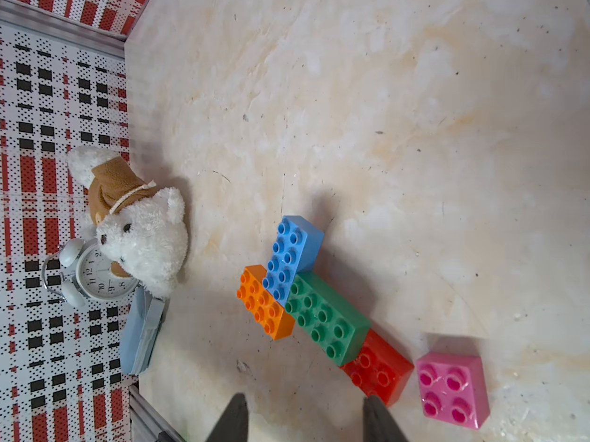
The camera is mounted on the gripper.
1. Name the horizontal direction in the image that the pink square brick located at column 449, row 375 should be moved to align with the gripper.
left
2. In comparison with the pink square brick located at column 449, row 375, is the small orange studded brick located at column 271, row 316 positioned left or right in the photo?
left
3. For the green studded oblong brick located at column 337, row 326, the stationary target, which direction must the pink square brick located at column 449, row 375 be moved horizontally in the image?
left
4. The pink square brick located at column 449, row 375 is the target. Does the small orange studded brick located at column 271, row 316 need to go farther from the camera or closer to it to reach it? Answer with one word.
closer
